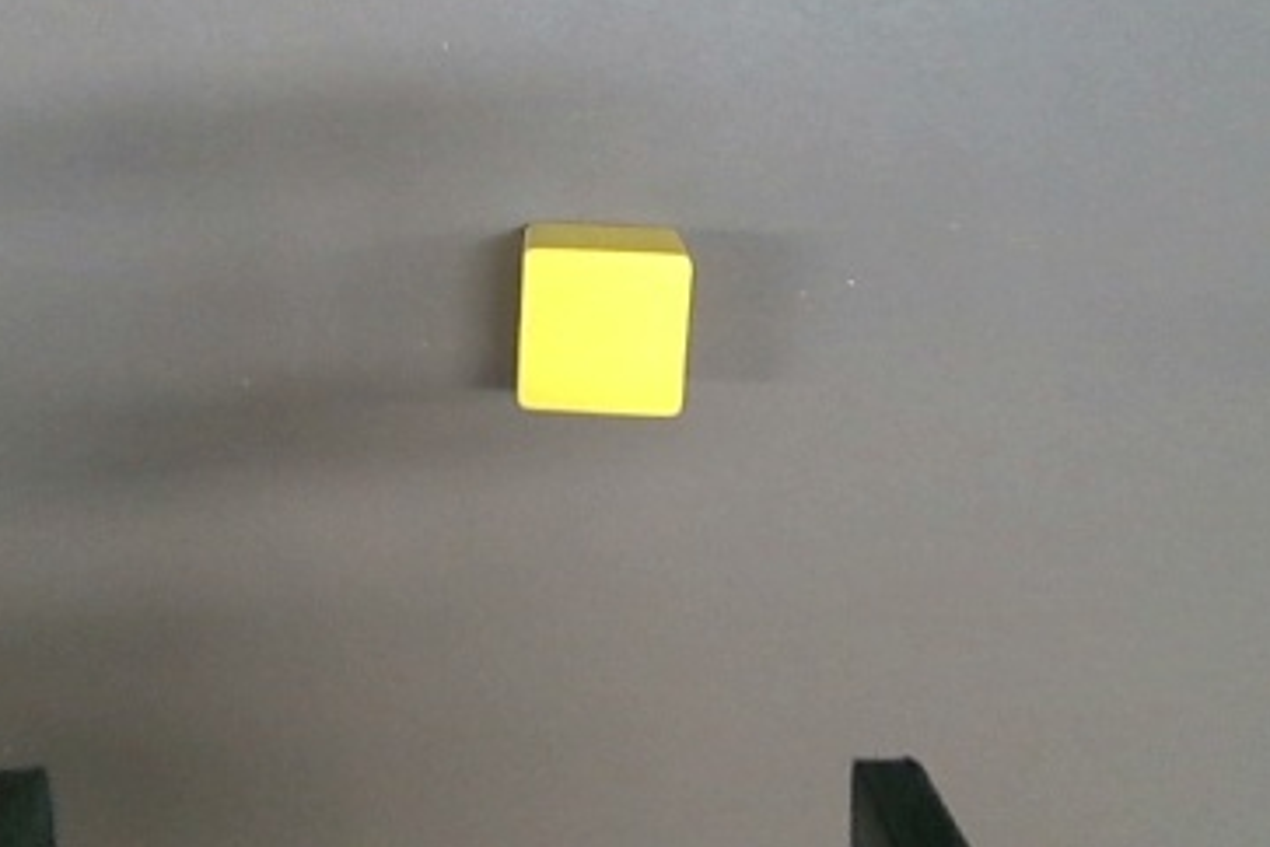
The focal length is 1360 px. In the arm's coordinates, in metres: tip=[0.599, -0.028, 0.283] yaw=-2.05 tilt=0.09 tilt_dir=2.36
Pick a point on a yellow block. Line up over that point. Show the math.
Yellow block: pixel (600, 288)
Spot straight below the gripper: (522, 323)
Offset right in the picture ≈ 0.024 m
Offset up in the picture ≈ 0.011 m
Picture right, in the arm's axes = (cos(yaw), sin(yaw)) = (cos(-2.05), sin(-2.05)) = (-0.461, -0.887)
Picture up, in the arm's axes = (-sin(yaw), cos(yaw)) = (0.887, -0.461)
Move = offset right · picture right + offset up · picture up = 0.024 · (-0.461, -0.887) + 0.011 · (0.887, -0.461) = (-0.001, -0.026) m
Goal = tip + move = (0.599, -0.028) + (-0.001, -0.026) = (0.598, -0.054) m
Distance to move = √((-0.001)² + (-0.026)²) = 0.026 m
Already lined up (within 0.02 m)? 0.026 ≥ 0.02, so no
